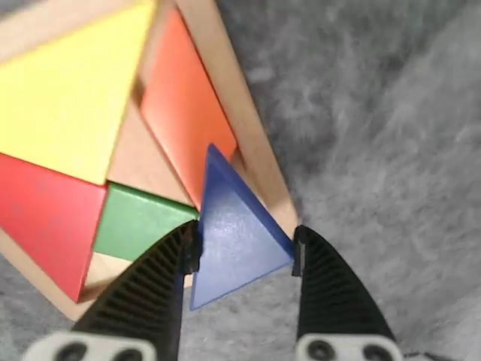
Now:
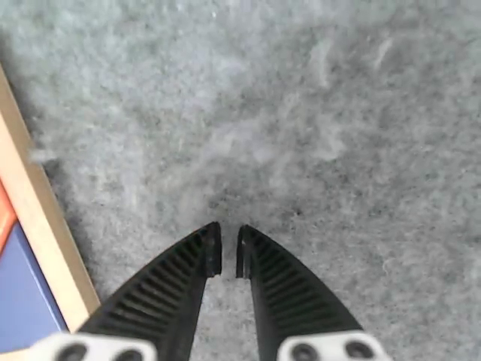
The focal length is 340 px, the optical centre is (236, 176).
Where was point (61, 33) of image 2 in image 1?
out of view
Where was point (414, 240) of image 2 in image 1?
out of view
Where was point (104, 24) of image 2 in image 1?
out of view
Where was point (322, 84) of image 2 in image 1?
out of view
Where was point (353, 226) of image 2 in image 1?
out of view
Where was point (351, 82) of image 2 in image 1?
out of view
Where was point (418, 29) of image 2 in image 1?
out of view
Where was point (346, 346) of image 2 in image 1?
on the gripper
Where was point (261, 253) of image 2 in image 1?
on the gripper
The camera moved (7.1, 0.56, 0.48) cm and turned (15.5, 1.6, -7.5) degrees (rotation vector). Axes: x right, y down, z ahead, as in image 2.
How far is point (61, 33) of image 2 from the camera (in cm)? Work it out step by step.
Match in image 1: out of view, so can't triangulate
Depth by eye ≈ 11.3 cm
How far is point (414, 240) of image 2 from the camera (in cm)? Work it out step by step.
Match in image 1: out of view, so can't triangulate
Depth by eye ≈ 12.6 cm
